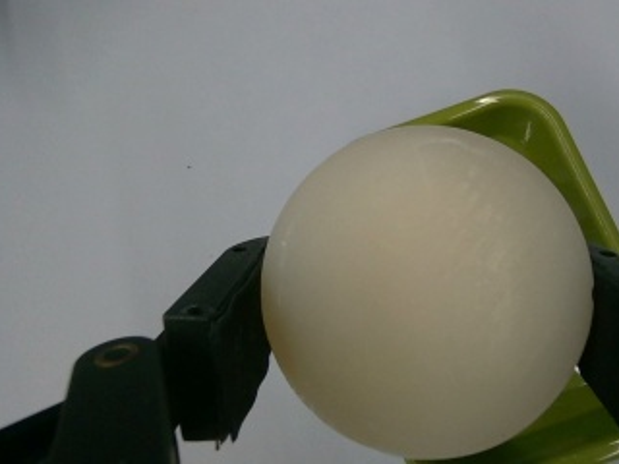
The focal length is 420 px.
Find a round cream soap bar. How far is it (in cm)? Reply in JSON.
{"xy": [428, 271], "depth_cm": 7.4}
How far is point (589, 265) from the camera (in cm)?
8.2
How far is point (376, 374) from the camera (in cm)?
7.5
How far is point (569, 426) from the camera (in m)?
0.137
